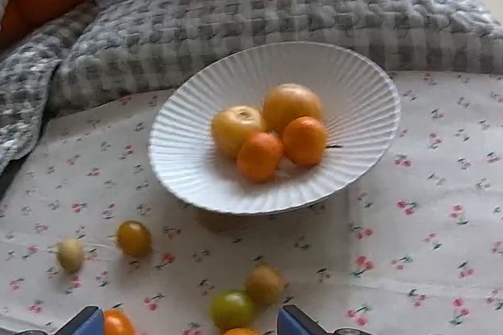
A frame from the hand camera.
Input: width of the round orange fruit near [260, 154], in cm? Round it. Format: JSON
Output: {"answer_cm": 3}
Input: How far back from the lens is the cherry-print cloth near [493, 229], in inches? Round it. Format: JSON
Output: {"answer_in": 10}
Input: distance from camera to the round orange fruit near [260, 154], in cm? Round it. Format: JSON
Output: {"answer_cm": 30}
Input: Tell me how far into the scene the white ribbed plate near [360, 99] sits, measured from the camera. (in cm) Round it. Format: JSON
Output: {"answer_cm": 32}
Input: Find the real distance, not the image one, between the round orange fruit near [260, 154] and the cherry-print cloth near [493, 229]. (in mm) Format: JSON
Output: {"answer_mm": 188}
